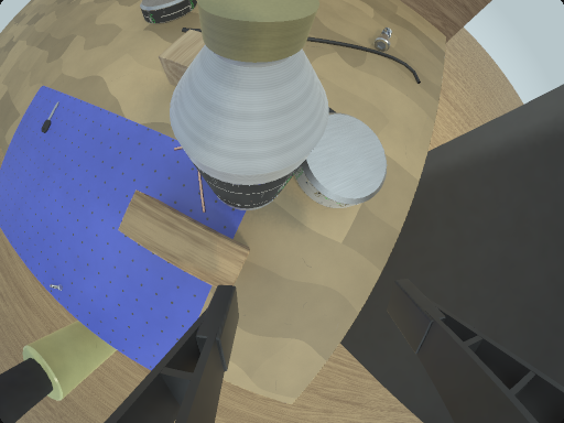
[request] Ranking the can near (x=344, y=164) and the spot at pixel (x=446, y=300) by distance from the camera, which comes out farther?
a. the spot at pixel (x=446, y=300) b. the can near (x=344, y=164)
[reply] a.
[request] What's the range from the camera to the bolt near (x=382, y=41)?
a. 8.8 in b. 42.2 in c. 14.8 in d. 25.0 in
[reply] a.
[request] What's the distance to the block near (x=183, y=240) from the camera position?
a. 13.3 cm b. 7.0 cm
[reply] a.
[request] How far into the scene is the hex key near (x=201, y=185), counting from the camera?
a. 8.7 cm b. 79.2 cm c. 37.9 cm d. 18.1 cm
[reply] d.
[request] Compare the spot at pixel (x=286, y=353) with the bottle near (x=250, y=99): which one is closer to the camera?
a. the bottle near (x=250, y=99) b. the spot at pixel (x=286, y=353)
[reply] a.
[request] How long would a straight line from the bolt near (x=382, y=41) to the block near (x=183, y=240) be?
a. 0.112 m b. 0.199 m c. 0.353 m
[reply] c.
